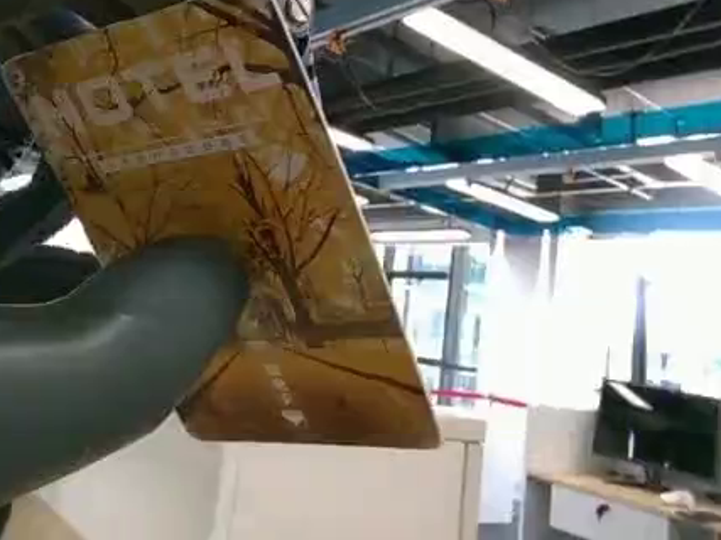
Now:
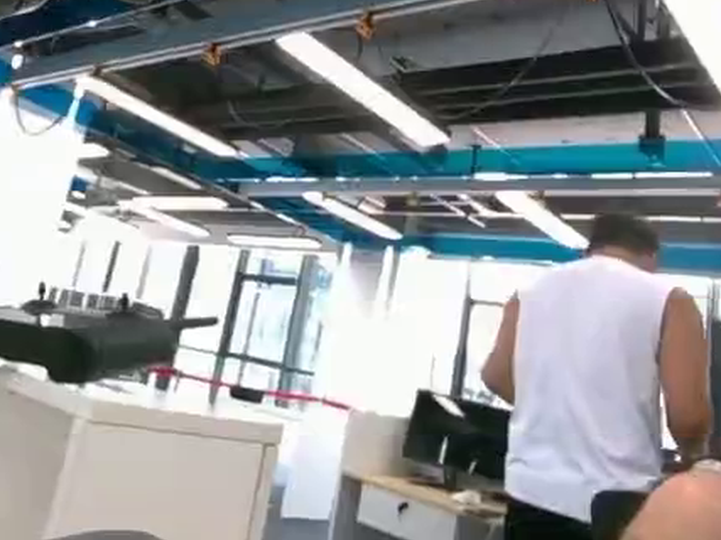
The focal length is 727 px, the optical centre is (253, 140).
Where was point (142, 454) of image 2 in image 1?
[316, 461]
